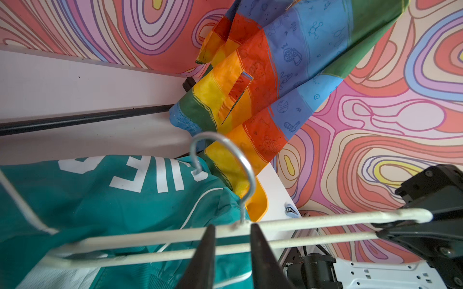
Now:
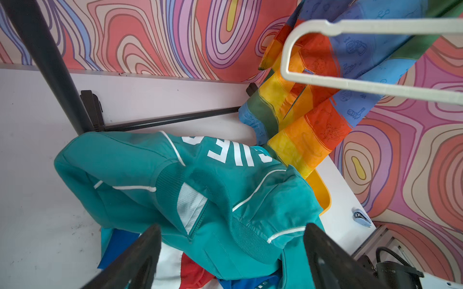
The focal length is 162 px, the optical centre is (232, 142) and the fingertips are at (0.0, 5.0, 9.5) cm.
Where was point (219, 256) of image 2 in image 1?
out of view
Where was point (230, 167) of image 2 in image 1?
[149, 197]
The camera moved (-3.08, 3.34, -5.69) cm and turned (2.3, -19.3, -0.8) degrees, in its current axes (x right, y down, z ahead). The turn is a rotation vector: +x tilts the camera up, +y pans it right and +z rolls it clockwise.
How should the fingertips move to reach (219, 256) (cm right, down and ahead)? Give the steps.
Match in image 1: out of view, so can't triangulate
Depth by eye ≈ 23.2 cm
Right of the camera ≈ -1.9 cm
Down from the camera ≈ 15.3 cm
From the fingertips = (right, down, depth) - fingertips = (-1.9, 15.3, 23.2) - (0.0, 5.0, 9.5) = (-1.9, 10.3, 13.7) cm
Would the fingertips close on that exact spot? no
